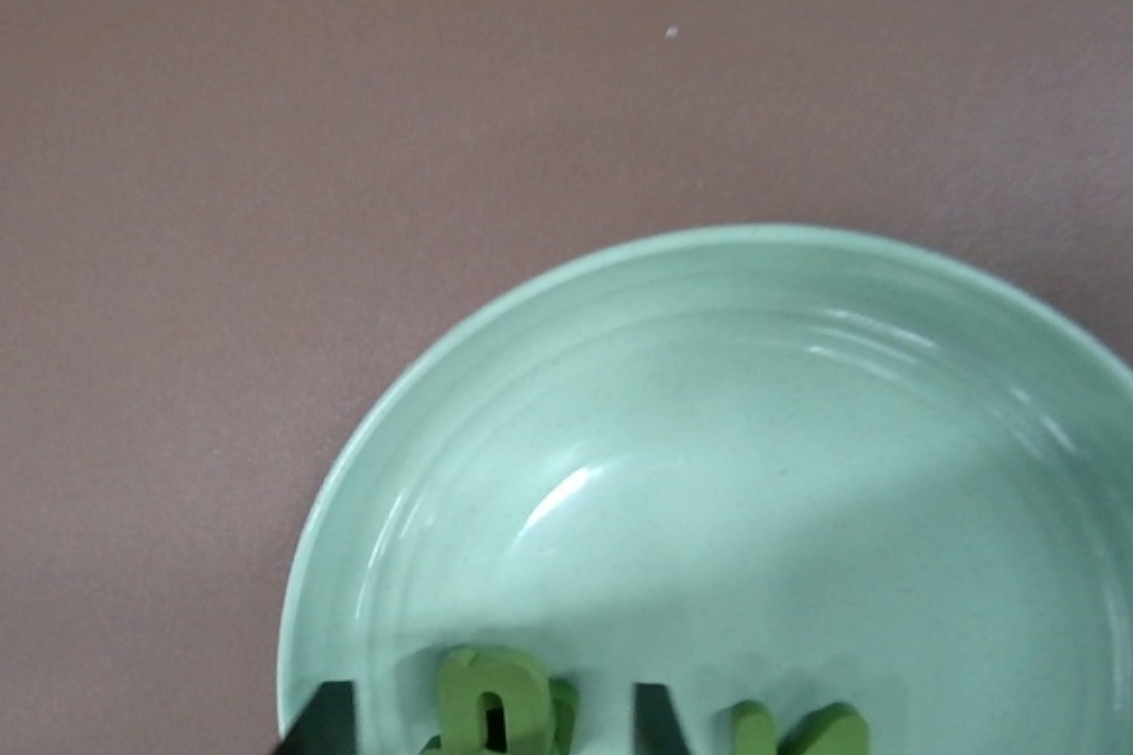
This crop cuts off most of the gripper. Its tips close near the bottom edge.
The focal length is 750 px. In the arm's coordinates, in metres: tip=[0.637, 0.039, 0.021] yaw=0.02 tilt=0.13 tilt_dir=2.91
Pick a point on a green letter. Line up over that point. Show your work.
Green letter: at (496, 717)
Where the gripper would land: (493, 740)
Offset right in the picture ≈ 0.000 m
Offset up in the picture ≈ 0.004 m
Picture right, in the arm's axes = (cos(yaw), sin(yaw)) = (cos(0.02), sin(0.02)) = (1.000, 0.020)
Picture up, in the arm's axes = (-sin(yaw), cos(yaw)) = (-0.020, 1.000)
Move = offset right × picture right + offset up × picture up = 0.000 × (1.000, 0.020) + 0.004 × (-0.020, 1.000) = (0.000, 0.004) m
Goal = tip + move = (0.637, 0.039) + (0.000, 0.004) = (0.637, 0.043) m
Length of the move = √(0.000² + 0.004²) = 0.004 m
Lined up already (within 0.02 m)? 0.004 < 0.02, so yes
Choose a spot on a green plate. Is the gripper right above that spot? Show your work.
Green plate: at (920, 415)
Where the gripper would land: (493, 740)
Offset right in the picture ≈ 0.093 m
Offset up in the picture ≈ 0.071 m
Picture right, in the arm's axes = (cos(yaw), sin(yaw)) = (cos(0.02), sin(0.02)) = (1.000, 0.020)
Picture up, in the arm's axes = (-sin(yaw), cos(yaw)) = (-0.020, 1.000)
Move = offset right × picture right + offset up × picture up = 0.093 × (1.000, 0.020) + 0.071 × (-0.020, 1.000) = (0.092, 0.073) m
Goal = tip + move = (0.637, 0.039) + (0.092, 0.073) = (0.729, 0.112) m
Length of the move = √(0.092² + 0.073²) = 0.117 m
Lined up (within 0.02 m)? 0.117 ≥ 0.02, so no
